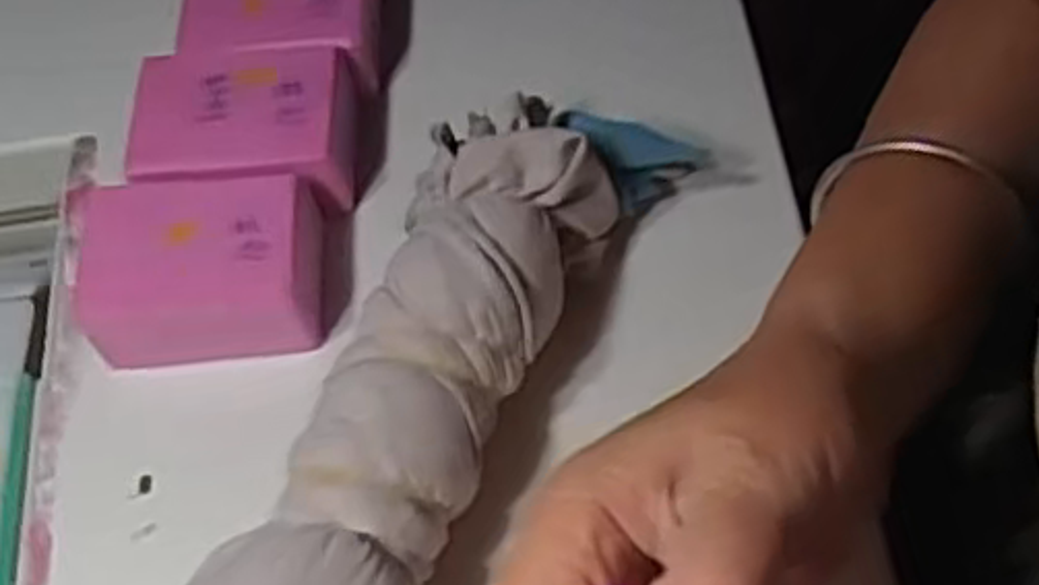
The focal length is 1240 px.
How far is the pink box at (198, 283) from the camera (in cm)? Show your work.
Endpoints: (75, 274), (323, 274)
Real span ≈ 8.2 cm
Apparent span = 323 - 75 = 248 px
Depth = focal length * real span / apparent span = 1240 * 8.2 / 248 = 41.0 cm
